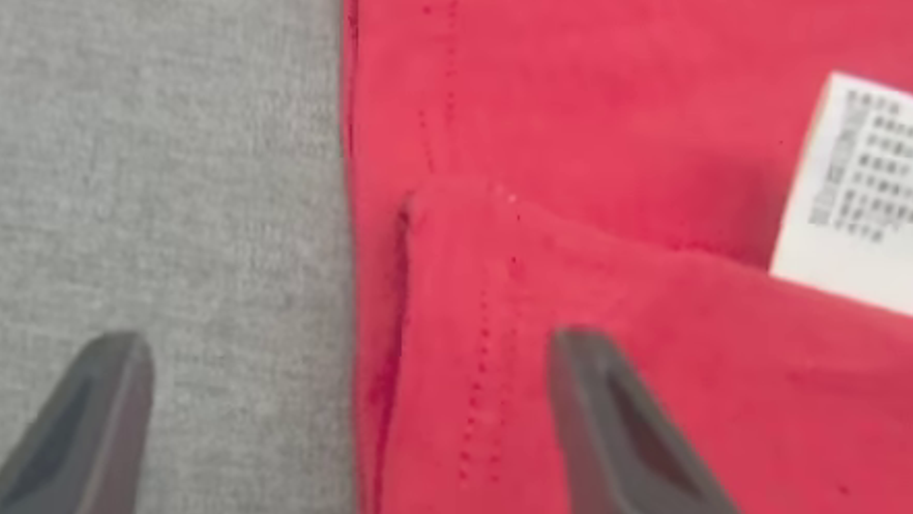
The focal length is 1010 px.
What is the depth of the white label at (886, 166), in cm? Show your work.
Actual size ≈ 3.2 cm
Edges: (844, 294), (911, 94)
Size in pixels = √((911 − 844)² + (294 − 94)²) = 211 px
Depth = focal length × actual size / size in pixels = 1010 × 3.2 / 211 = 15.3 cm
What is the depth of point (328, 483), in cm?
14.6
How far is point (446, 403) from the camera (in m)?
0.146
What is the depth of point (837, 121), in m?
0.153
